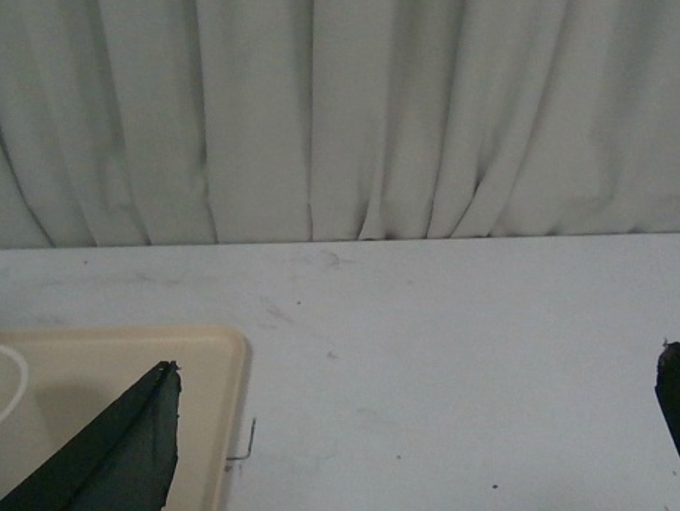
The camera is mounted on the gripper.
How far is the spot at 147,52 beyond the spot at 350,445 as seen from the camera? Use a full sentence.
Answer: In this image, the spot at 147,52 is behind the spot at 350,445 by roughly 6.4 cm.
How much farther from the viewer is the spot at 621,181 than the spot at 573,485? Use a full sentence.
Answer: Taking the spot at 573,485 as the reference, the spot at 621,181 is farther away by 20.0 cm.
Give me the depth of the spot at 13,81. Use a full sentence.
Answer: The estimated depth of the spot at 13,81 from the camera is 50.1 cm.
Calculate the distance from the spot at 350,445 to the spot at 450,369. Use a full sentence.
Answer: The actual distance between the spot at 350,445 and the spot at 450,369 is close to 10.8 cm.
